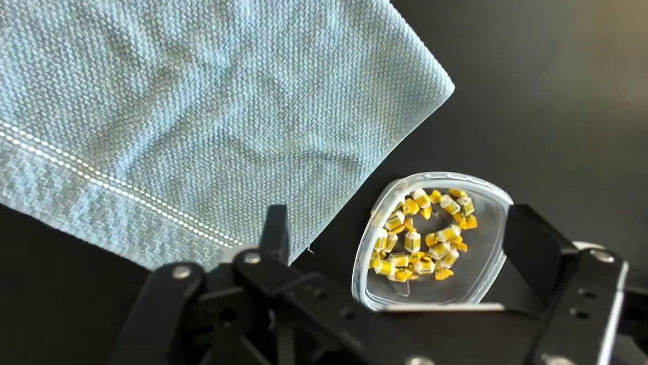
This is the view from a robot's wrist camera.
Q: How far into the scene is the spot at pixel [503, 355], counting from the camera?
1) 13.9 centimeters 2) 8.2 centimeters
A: 2
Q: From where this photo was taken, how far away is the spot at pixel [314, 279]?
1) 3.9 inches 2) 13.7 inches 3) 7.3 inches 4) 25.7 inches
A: 1
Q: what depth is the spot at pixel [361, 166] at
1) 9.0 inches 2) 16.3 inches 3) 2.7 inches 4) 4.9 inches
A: 2
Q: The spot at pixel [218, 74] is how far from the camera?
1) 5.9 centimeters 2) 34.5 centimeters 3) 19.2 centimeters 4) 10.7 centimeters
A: 2
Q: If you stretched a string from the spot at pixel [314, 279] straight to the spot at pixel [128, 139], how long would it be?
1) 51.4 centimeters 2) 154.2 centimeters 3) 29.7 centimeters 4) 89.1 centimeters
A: 3
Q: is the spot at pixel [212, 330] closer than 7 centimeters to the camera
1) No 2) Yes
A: 1
